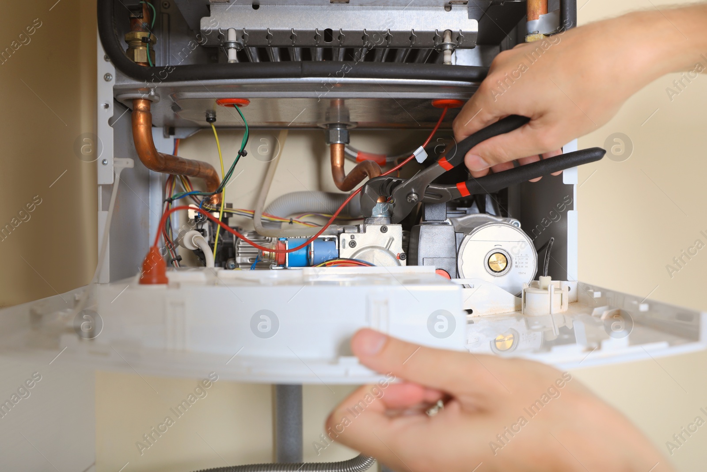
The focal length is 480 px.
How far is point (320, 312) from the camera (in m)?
0.278
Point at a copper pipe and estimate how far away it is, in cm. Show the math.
Pixel: (168, 159)
Opposite edges: (132, 121), (220, 199)
Size in the image = √((220 − 132)² + (199 − 121)²) = 118 px
True size ≈ 9.8 cm
Distance from the camera = focal length × true size / size in the image = 480 × 9.8 / 118 = 39.9 cm
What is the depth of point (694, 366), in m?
0.539
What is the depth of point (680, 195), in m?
0.535
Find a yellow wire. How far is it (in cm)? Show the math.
Pixel: (222, 192)
Opposite edges: (213, 123), (215, 256)
Size in the image = √((215 − 213)² + (256 − 123)²) = 133 px
True size ≈ 12.1 cm
Distance from the camera = focal length × true size / size in the image = 480 × 12.1 / 133 = 43.7 cm
